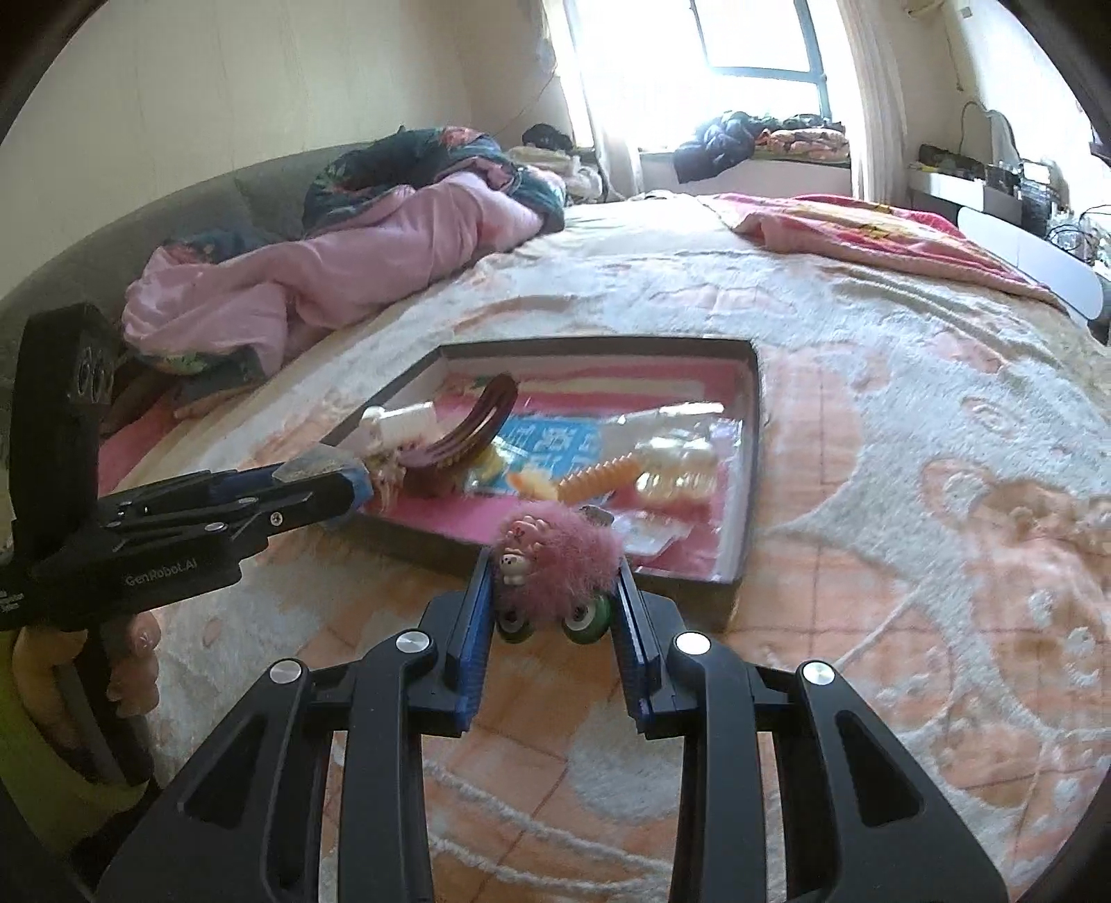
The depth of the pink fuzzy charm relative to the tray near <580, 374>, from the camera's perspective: closer.
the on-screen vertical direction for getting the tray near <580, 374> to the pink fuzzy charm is down
